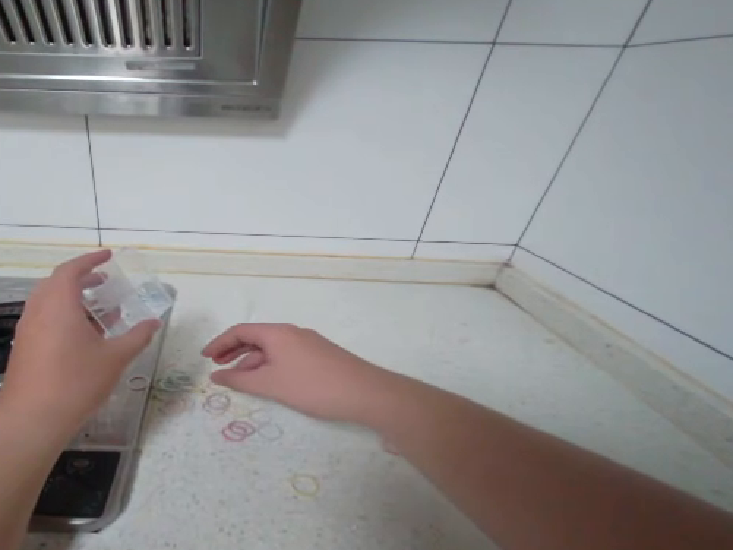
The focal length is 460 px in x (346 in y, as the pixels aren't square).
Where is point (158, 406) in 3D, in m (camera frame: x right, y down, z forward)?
(-0.170, 0.148, 0.349)

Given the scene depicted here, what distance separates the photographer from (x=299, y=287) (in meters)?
0.655

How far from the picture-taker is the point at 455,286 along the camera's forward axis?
0.751m

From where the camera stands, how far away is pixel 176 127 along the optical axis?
1.711 feet

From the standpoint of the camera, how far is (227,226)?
0.630 meters

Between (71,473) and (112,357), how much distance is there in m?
0.116

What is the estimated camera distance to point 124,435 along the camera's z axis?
304 millimetres

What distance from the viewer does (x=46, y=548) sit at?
215 millimetres

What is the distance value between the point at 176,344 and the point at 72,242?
29.9cm

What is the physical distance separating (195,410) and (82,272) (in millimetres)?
188

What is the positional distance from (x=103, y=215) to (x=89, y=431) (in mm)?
409

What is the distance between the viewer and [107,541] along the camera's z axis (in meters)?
0.231

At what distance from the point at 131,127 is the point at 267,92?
17.1 centimetres

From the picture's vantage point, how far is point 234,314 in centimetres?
53.6

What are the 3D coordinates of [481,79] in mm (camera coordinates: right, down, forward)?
(115, -288, 601)

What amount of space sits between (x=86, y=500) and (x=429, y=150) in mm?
605

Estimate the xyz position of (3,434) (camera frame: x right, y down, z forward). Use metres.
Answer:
(-0.182, 0.110, 0.186)

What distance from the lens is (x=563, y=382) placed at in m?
0.537
